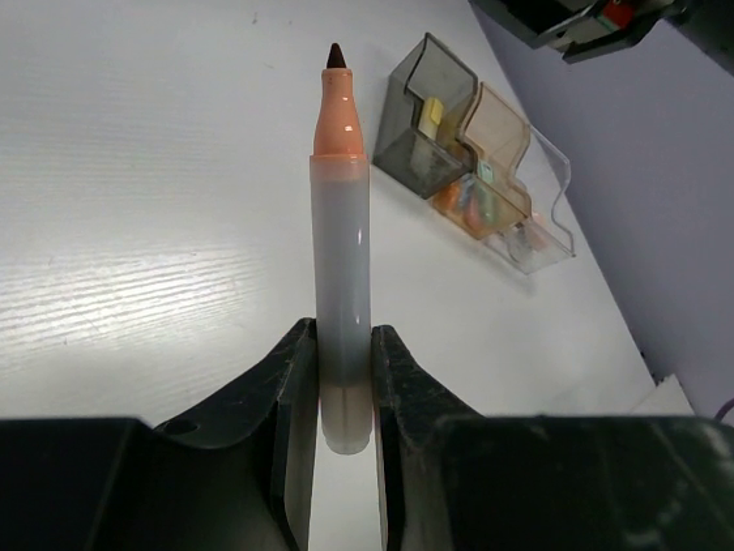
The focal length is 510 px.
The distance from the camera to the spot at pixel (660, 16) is 125 mm.
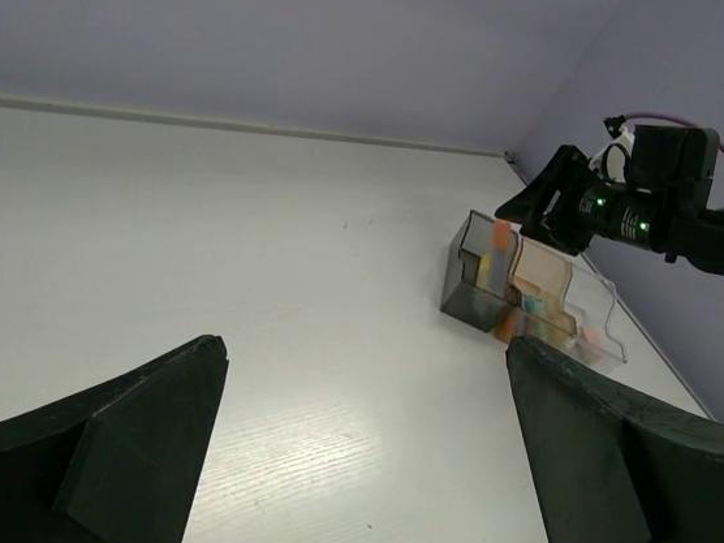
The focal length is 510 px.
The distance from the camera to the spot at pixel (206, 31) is 670 mm.
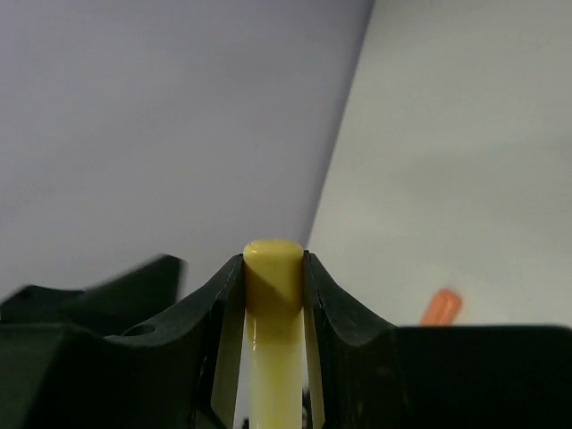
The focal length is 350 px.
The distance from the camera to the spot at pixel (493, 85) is 337 mm.
